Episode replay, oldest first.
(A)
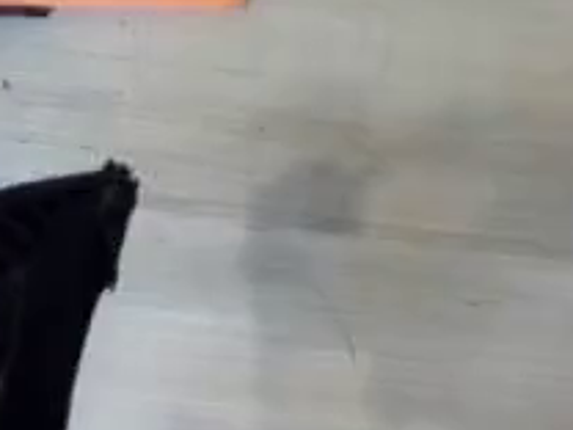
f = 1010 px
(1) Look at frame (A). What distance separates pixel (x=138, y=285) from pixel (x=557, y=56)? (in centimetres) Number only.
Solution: 19.4
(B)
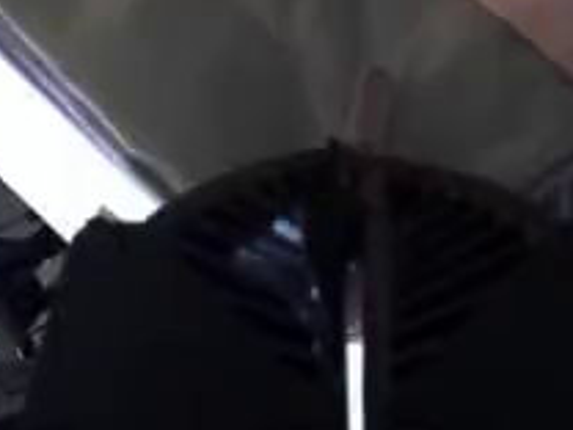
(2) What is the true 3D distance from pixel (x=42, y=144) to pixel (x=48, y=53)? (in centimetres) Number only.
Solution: 41.7
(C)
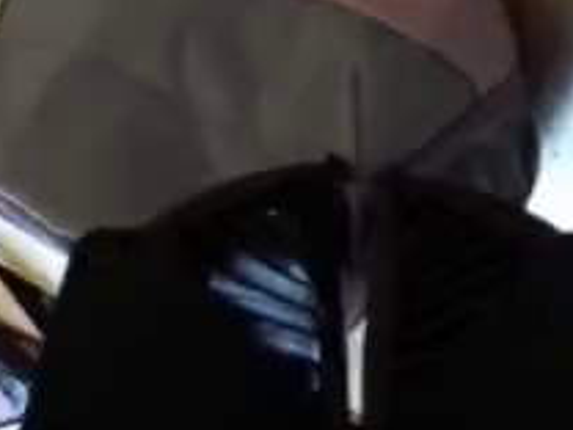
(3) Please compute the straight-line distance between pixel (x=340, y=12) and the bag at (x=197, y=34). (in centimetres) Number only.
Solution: 3.7
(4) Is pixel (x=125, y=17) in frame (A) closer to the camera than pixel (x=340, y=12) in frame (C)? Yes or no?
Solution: No.
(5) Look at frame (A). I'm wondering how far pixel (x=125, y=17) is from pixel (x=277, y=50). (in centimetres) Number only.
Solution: 6.4
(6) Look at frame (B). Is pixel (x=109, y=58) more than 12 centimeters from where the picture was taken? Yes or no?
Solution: Yes.
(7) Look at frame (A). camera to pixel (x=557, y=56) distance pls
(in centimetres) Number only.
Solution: 40.1
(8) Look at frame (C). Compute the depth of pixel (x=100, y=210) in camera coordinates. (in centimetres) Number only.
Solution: 22.9
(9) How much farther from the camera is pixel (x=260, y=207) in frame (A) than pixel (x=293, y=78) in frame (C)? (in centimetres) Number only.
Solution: 18.8
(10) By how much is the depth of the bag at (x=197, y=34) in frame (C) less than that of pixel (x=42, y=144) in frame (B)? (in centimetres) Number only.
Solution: 39.8
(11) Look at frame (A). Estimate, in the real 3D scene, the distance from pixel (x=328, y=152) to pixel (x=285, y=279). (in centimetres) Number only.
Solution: 5.4
